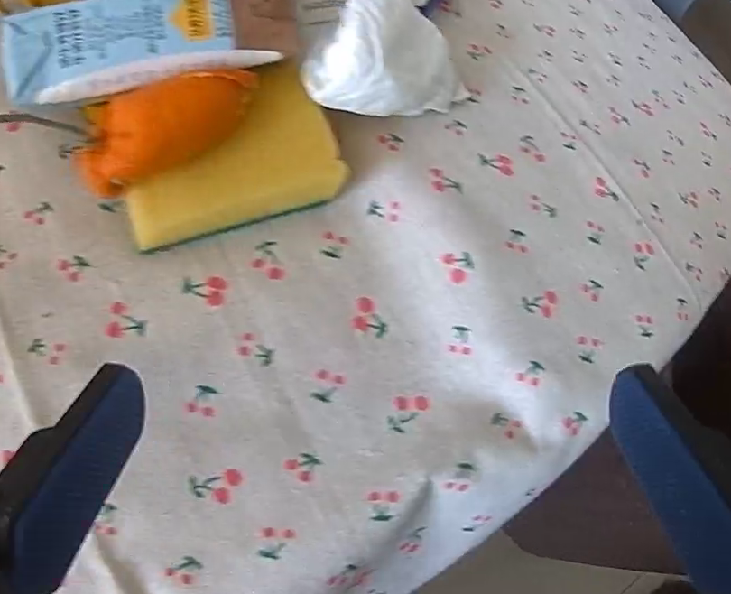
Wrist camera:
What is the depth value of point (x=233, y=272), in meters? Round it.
0.22
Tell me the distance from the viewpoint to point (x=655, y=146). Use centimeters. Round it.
31
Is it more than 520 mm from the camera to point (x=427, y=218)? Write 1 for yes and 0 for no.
0
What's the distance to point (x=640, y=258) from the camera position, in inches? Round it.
10
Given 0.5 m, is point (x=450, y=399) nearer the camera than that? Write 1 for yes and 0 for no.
1
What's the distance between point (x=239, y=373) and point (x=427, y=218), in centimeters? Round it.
10
